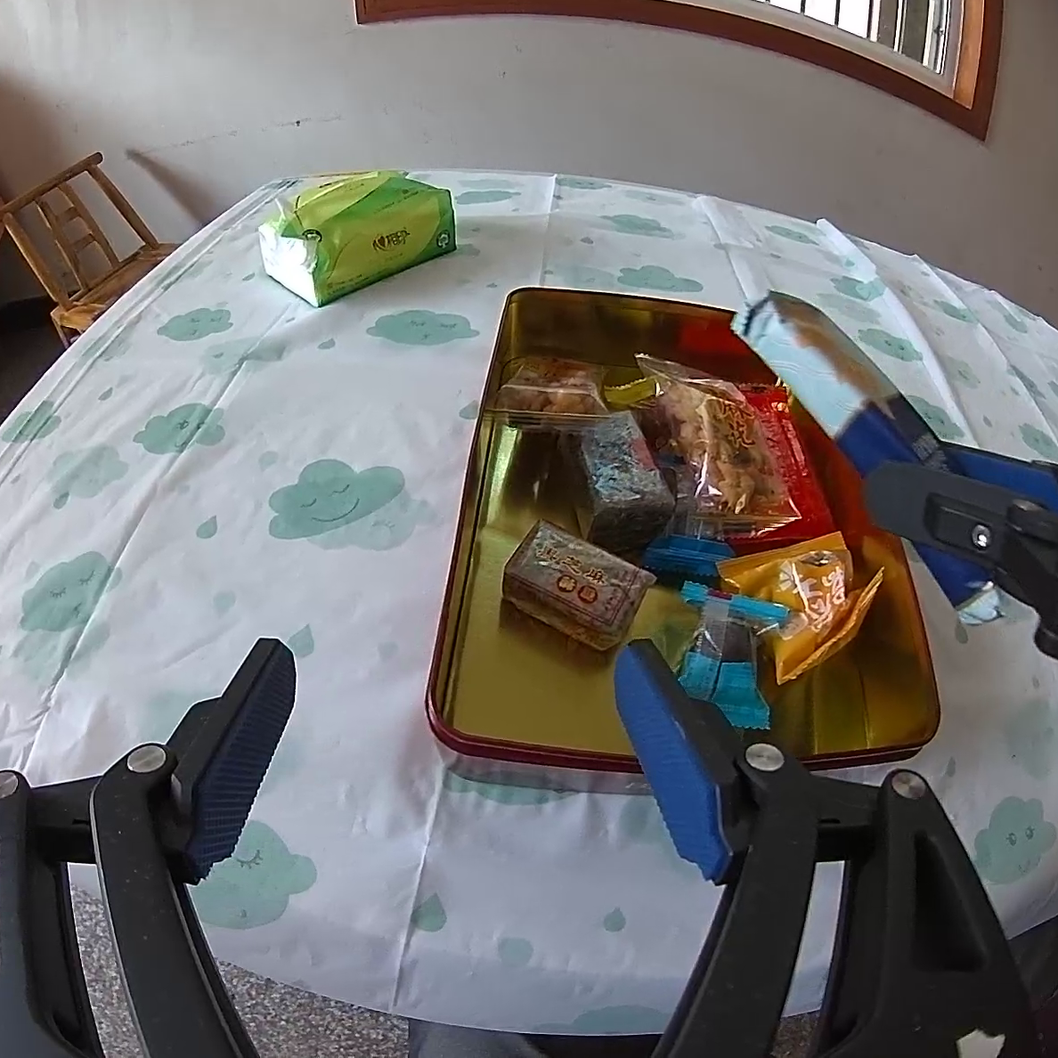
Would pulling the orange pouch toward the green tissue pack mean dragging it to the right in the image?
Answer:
no
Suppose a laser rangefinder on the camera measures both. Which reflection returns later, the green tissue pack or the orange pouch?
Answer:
the green tissue pack
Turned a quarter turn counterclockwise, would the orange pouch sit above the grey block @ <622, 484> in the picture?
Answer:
yes
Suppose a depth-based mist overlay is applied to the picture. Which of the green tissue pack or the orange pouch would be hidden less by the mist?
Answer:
the orange pouch
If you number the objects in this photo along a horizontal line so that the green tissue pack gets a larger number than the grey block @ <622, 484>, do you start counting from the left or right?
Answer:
right
